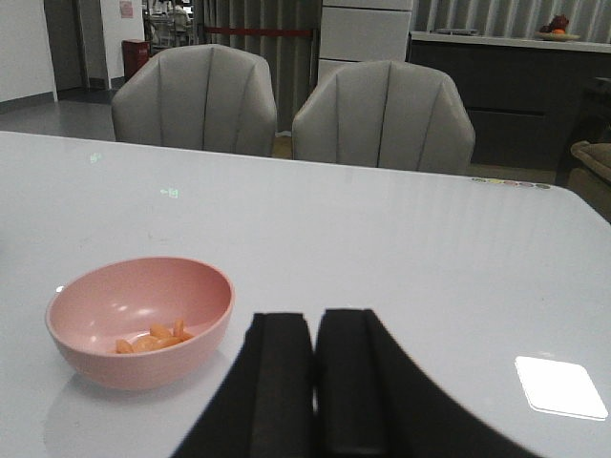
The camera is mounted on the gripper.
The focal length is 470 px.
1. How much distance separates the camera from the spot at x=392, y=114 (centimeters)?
approx. 127.2 cm
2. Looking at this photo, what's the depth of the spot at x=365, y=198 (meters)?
approx. 0.741 m
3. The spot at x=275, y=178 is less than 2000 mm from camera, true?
yes
